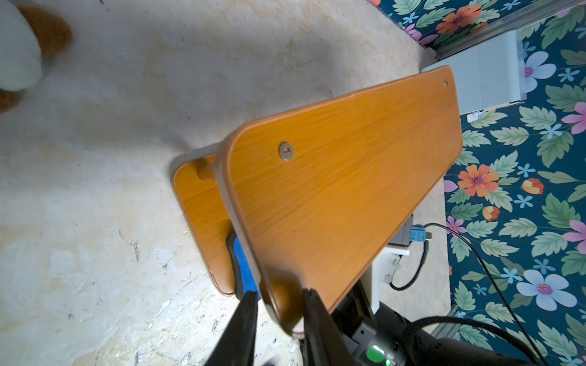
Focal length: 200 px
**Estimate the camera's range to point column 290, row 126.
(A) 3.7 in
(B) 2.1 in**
A

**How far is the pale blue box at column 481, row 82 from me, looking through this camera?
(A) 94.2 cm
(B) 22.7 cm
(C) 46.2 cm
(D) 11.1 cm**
C

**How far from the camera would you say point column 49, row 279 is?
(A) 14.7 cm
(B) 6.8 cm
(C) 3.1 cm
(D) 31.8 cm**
A

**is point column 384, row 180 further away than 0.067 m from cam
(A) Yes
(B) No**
A

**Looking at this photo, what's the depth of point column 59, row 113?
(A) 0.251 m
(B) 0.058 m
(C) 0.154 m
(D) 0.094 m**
C

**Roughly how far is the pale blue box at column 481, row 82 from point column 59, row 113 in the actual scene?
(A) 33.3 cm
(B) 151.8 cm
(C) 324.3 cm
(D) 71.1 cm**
D

